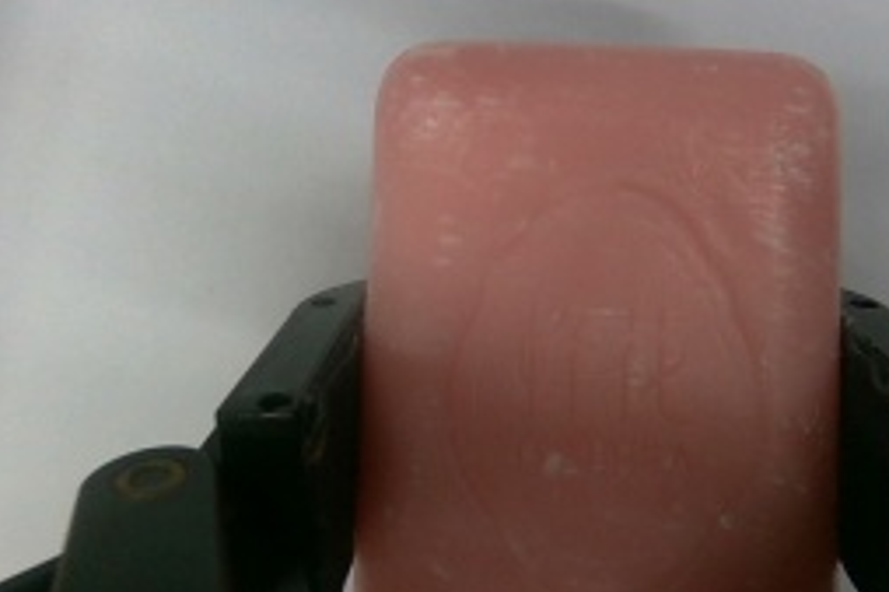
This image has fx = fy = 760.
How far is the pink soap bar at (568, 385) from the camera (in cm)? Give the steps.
Actual size ≈ 4.5 cm
Opposite edges: (365, 385), (834, 385)
Size in pixels = 834 - 365 = 469 px
Distance = focal length × actual size / size in pixels = 760 × 4.5 / 469 = 7.3 cm
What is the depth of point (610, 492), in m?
0.068
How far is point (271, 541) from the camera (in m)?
0.068
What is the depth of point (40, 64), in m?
0.131
